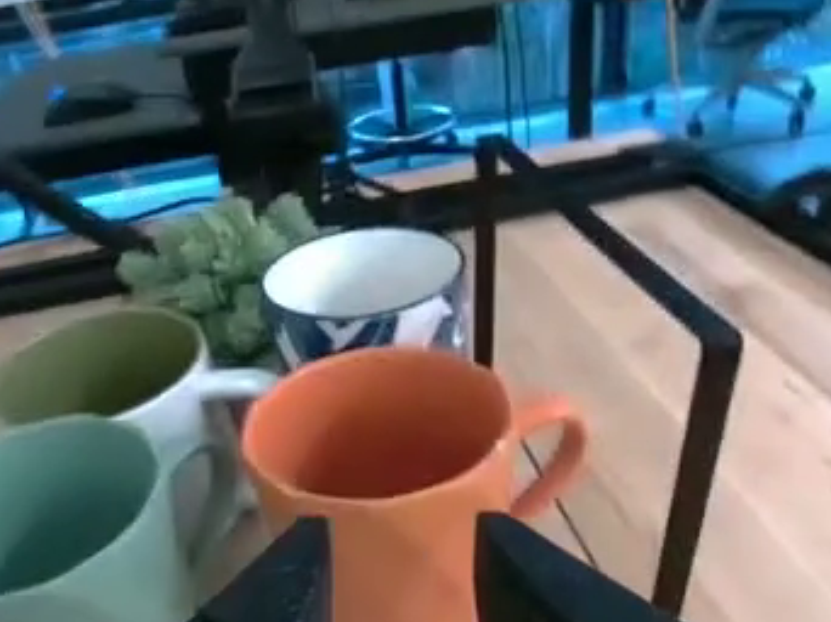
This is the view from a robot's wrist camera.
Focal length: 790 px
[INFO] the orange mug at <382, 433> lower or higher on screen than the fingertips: Higher.
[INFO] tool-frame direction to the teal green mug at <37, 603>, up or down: Down.
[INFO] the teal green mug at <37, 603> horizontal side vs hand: Left.
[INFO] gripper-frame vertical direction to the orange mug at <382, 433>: Down.
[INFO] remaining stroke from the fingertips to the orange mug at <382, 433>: 178 millimeters.
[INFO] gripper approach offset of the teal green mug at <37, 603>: 84 millimeters.
